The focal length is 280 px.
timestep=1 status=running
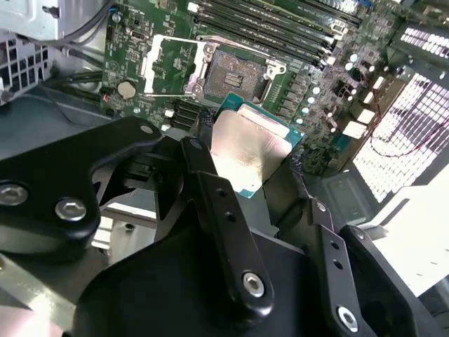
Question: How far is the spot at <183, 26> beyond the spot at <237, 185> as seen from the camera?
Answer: 12.5 centimeters

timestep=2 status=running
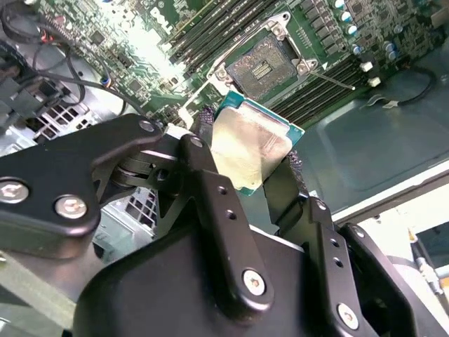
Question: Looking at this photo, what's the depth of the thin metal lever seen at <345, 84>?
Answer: 30.1 centimeters

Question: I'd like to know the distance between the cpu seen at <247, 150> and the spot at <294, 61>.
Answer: 18.6 centimeters

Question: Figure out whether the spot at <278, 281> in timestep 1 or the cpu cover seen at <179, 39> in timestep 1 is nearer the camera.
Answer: The spot at <278, 281> in timestep 1

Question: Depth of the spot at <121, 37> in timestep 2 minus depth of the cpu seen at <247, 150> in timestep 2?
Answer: 13.7 centimeters

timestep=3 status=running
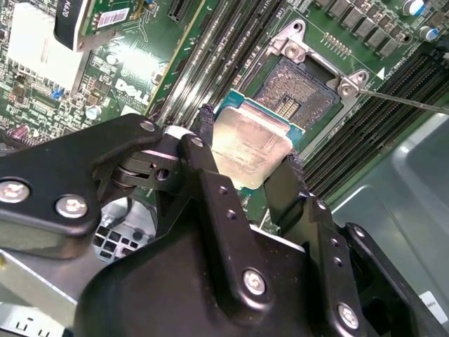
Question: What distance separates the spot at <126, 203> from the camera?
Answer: 27.5 centimeters

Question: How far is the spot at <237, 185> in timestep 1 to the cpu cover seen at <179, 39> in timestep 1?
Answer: 20.1 centimeters

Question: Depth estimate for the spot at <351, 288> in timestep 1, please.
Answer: 7.8 centimeters

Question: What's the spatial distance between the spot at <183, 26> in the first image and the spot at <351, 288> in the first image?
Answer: 28.5 centimeters

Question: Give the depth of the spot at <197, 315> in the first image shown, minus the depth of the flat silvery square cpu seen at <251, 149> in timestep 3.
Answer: -8.8 centimeters

